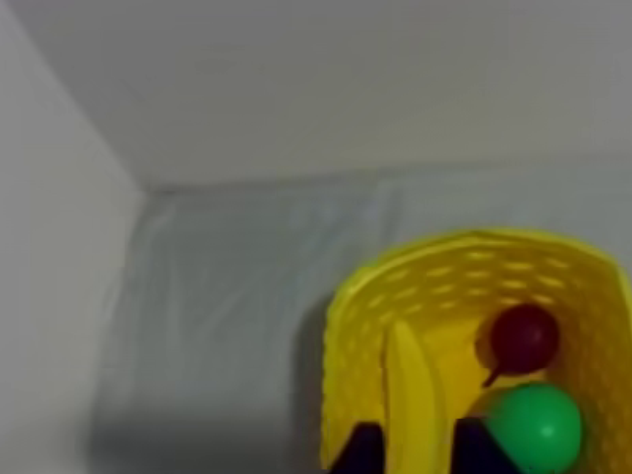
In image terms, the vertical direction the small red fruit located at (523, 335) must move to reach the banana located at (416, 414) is down.
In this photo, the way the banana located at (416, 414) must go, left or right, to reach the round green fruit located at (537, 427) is right.
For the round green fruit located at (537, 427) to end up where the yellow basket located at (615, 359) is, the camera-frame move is 5 centimetres to the right, 4 centimetres up and 0 centimetres forward.
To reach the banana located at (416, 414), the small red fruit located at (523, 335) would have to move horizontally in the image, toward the left.
